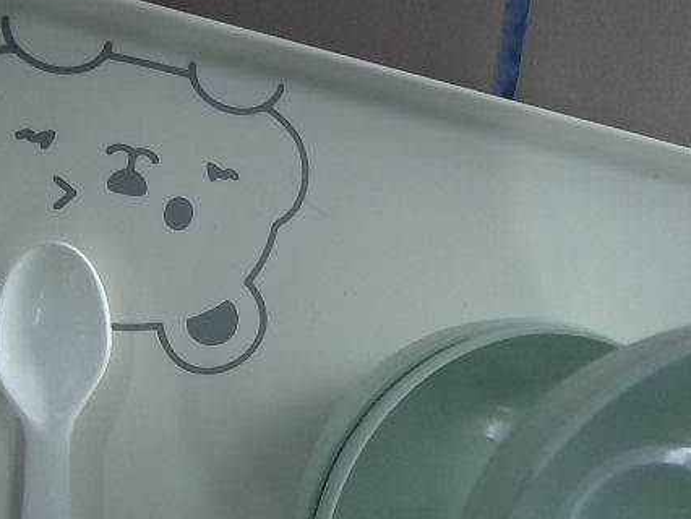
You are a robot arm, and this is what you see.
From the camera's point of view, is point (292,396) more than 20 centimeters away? Yes.
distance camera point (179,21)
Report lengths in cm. Estimated at 23.7 centimeters.
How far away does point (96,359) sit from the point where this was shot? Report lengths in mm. Its depth is about 234 millimeters.
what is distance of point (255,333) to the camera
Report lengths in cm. 25.6 centimeters.
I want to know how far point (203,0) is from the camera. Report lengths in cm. Roughly 24.4 centimeters from the viewpoint.
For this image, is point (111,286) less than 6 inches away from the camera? No.
